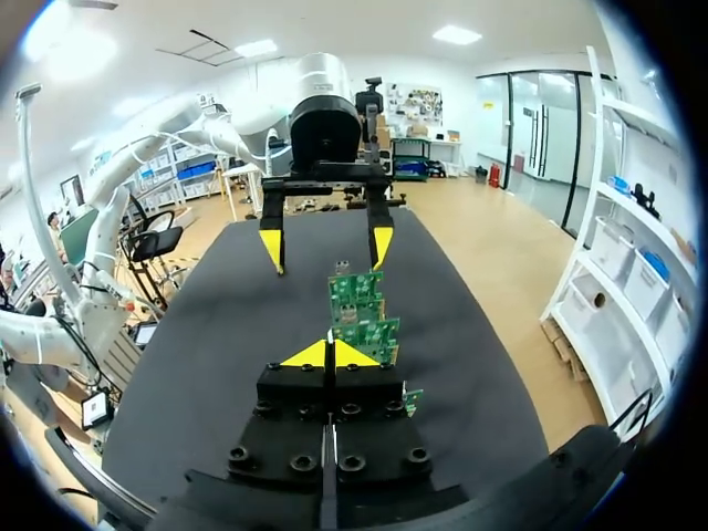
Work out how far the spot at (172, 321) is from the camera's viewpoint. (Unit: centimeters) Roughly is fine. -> About 41 cm from the camera.
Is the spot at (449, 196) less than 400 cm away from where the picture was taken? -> Yes.
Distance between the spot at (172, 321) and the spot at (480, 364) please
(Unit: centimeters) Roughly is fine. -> I get 61 cm.
